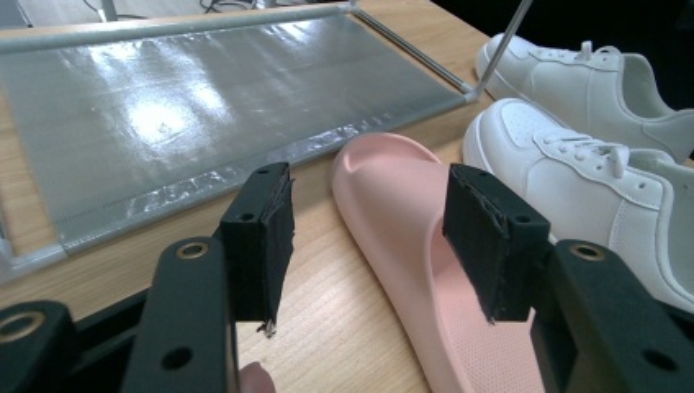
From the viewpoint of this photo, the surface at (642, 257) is 22.0cm away.
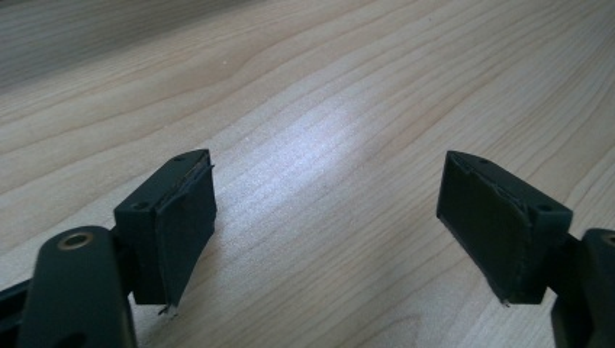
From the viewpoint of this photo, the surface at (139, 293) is 7.1cm away.
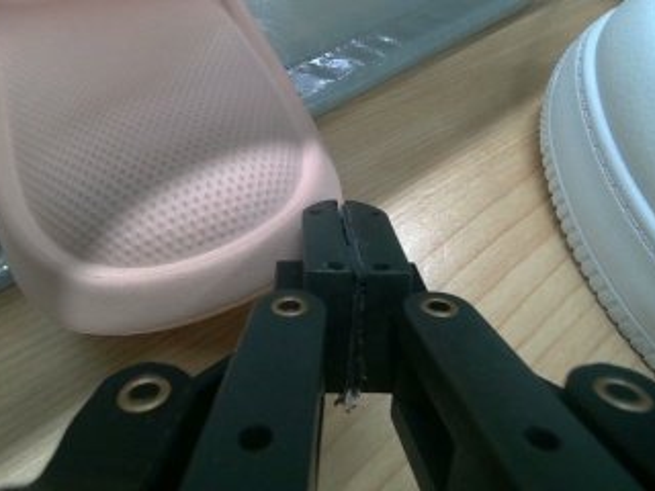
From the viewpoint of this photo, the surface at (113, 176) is 8.7cm away.
